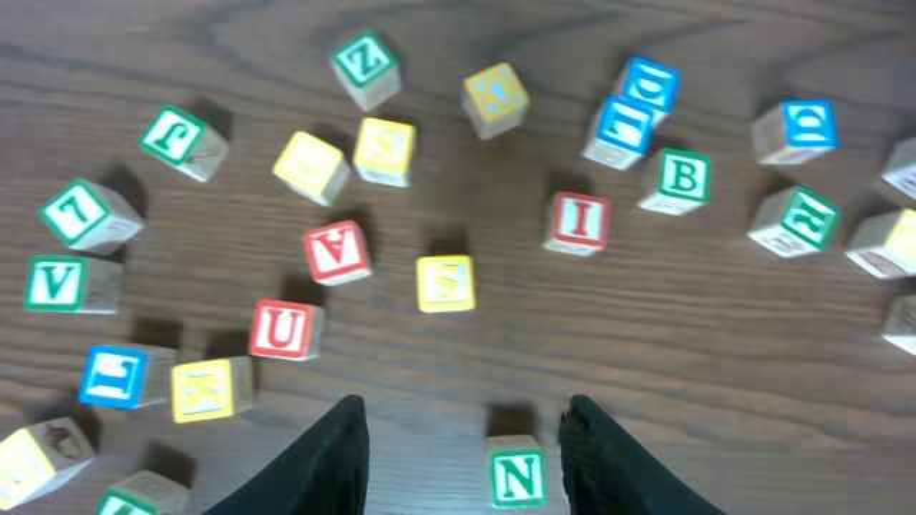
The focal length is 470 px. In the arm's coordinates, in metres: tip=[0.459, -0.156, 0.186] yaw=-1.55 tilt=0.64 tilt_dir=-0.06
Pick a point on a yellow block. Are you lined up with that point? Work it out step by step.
Yellow block: pixel (444, 271)
Going straight down, the gripper lands at: (439, 369)
Error right in the image ≈ 0.001 m
Error up in the image ≈ 0.055 m
Image right, in the arm's axes = (cos(yaw), sin(yaw)) = (cos(-1.55), sin(-1.55)) = (0.021, -1.000)
Image up, in the arm's axes = (-sin(yaw), cos(yaw)) = (1.000, 0.021)
Move = error right · image right + error up · image up = 0.001 · (0.021, -1.000) + 0.055 · (1.000, 0.021) = (0.055, 0.000) m
Goal = tip + move = (0.459, -0.156) + (0.055, 0.000) = (0.514, -0.156) m
Length of the move = √(0.055² + 0.000²) = 0.055 m
Lined up (within 0.02 m)? 0.055 ≥ 0.02, so no
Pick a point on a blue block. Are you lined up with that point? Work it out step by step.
Blue block: pixel (116, 365)
Going straight down, the gripper lands at: (439, 369)
Error right in the image ≈ -0.173 m
Error up in the image ≈ 0.002 m
Image right, in the arm's axes = (cos(yaw), sin(yaw)) = (cos(-1.55), sin(-1.55)) = (0.021, -1.000)
Image up, in the arm's axes = (-sin(yaw), cos(yaw)) = (1.000, 0.021)
Move = error right · image right + error up · image up = -0.173 · (0.021, -1.000) + 0.002 · (1.000, 0.021) = (-0.002, 0.173) m
Goal = tip + move = (0.459, -0.156) + (-0.002, 0.173) = (0.457, 0.017) m
Length of the move = √((-0.002)² + 0.173²) = 0.173 m
Lined up (within 0.02 m)? 0.173 ≥ 0.02, so no
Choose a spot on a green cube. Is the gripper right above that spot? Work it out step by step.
Green cube: pixel (679, 178)
Going straight down, the gripper lands at: (439, 369)
Error right in the image ≈ 0.139 m
Error up in the image ≈ 0.113 m
Image right, in the arm's axes = (cos(yaw), sin(yaw)) = (cos(-1.55), sin(-1.55)) = (0.021, -1.000)
Image up, in the arm's axes = (-sin(yaw), cos(yaw)) = (1.000, 0.021)
Move = error right · image right + error up · image up = 0.139 · (0.021, -1.000) + 0.113 · (1.000, 0.021) = (0.116, -0.137) m
Goal = tip + move = (0.459, -0.156) + (0.116, -0.137) = (0.575, -0.293) m
Length of the move = √(0.116² + (-0.137)²) = 0.180 m
Lined up (within 0.02 m)? 0.180 ≥ 0.02, so no
